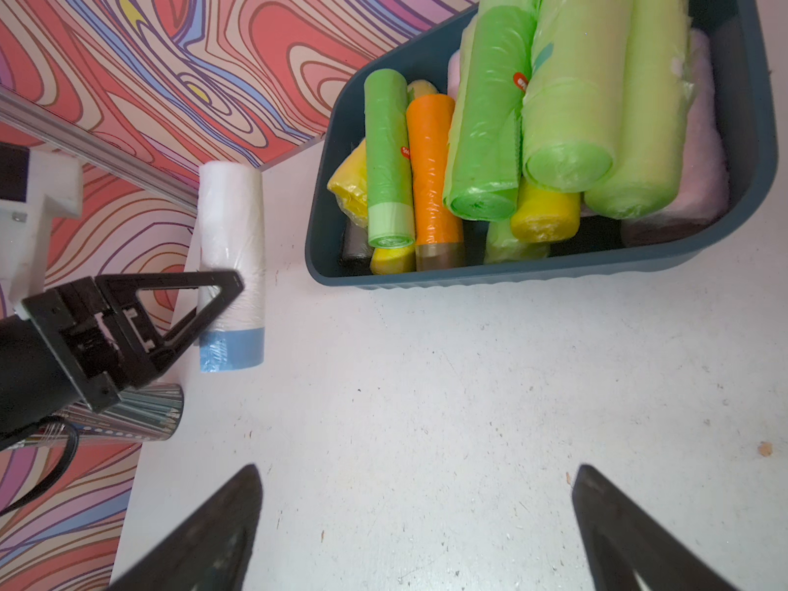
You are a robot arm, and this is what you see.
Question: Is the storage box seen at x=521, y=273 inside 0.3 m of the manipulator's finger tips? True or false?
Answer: True

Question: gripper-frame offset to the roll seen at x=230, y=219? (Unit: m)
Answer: Left: 0.14 m / up: 0.02 m / forward: 0.19 m

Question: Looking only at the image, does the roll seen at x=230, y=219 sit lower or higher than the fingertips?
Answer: Higher

